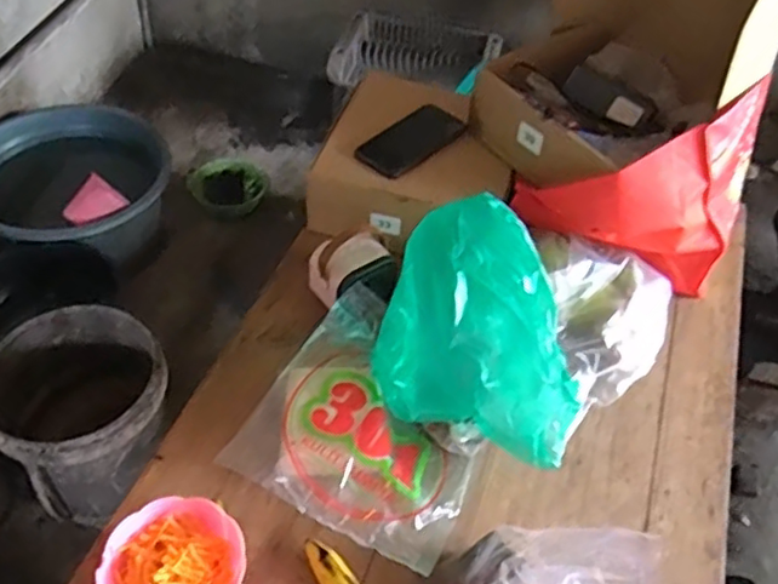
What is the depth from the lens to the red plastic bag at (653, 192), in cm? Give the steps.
Edges: (510, 201), (768, 89)
Real span across the line of sight ~ 35.3 cm
Span in the image = sqrt((768 - 510)**2 + (201 - 89)**2) = 281 px
Focal length ~ 740 px
Distance = focal length * real span / span in the image = 740 * 35.3 / 281 = 93.0 cm
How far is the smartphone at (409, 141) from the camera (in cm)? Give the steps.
Edges: (368, 167), (452, 115)
Real span across the line of sight ~ 13.8 cm
Span in the image = sqrt((452 - 368)**2 + (167 - 115)**2) = 99 px
Distance = focal length * real span / span in the image = 740 * 13.8 / 99 = 103.2 cm
